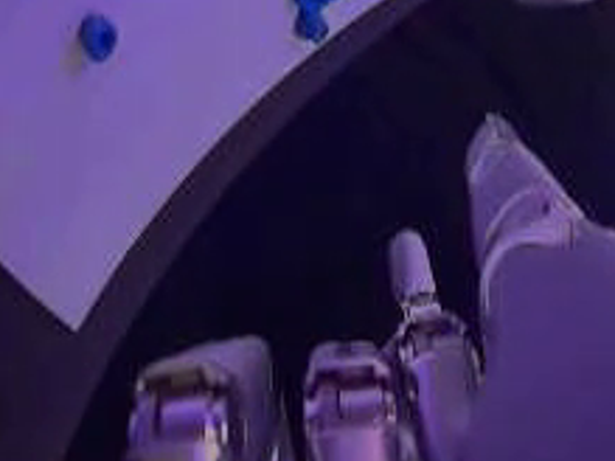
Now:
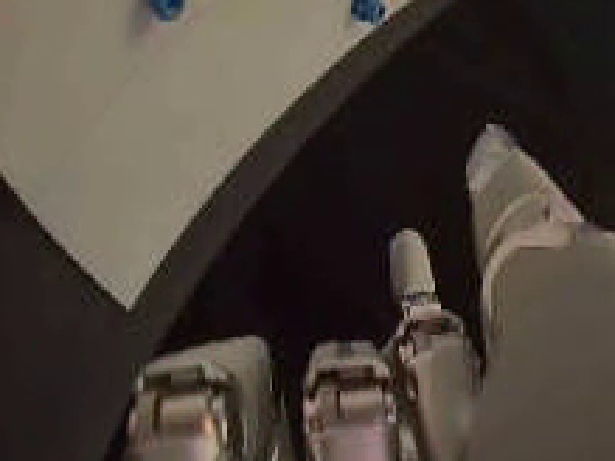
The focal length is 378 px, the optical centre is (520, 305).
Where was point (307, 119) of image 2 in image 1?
[251, 140]
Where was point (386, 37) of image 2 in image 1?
[332, 54]
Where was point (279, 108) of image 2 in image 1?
[219, 132]
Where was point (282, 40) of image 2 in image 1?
[219, 66]
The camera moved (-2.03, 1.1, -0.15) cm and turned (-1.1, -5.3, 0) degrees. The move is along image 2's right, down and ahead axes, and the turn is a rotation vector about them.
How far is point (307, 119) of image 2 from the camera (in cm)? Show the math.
Match in image 1: (251, 140)
Lens distortion: too large to triangulate
Depth ~ 28.1 cm
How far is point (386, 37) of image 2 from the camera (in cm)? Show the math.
Match in image 1: (332, 54)
Lens distortion: too large to triangulate
Depth ~ 32.5 cm
